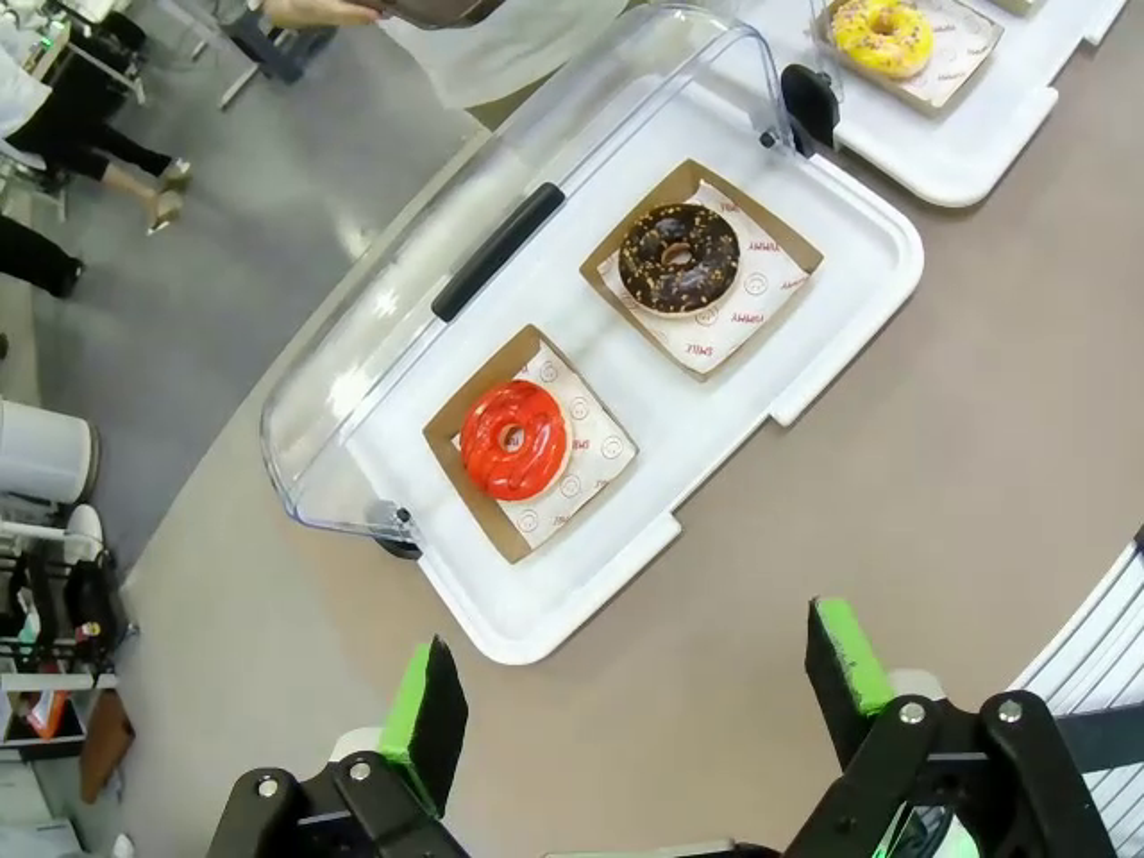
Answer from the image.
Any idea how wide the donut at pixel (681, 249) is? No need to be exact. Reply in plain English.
Looks like 91 mm.
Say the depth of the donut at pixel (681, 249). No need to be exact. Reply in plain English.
474 mm, roughly.
